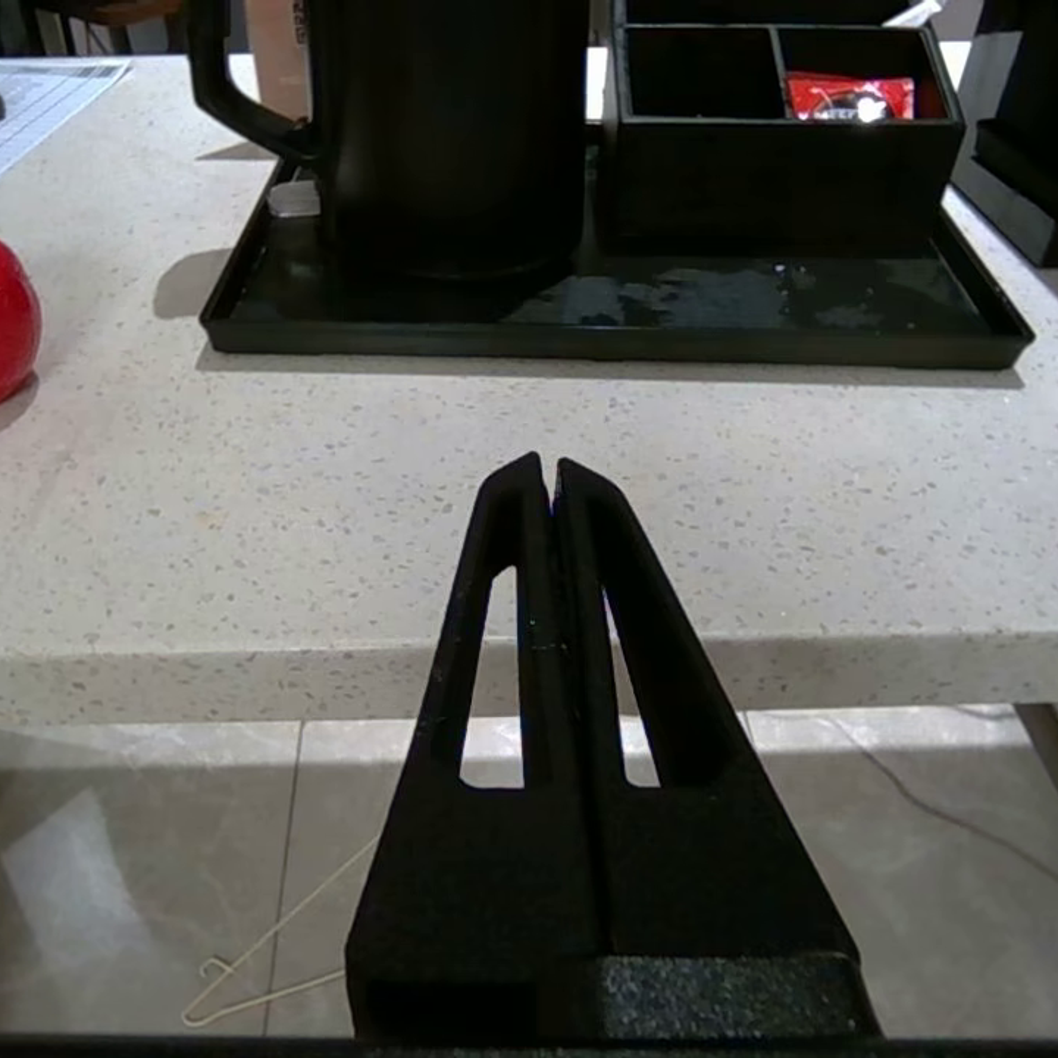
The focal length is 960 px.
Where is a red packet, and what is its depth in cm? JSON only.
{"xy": [835, 97], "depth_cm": 50.3}
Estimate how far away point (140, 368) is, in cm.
42.5
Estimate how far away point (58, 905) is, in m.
1.20
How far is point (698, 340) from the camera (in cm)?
41.6
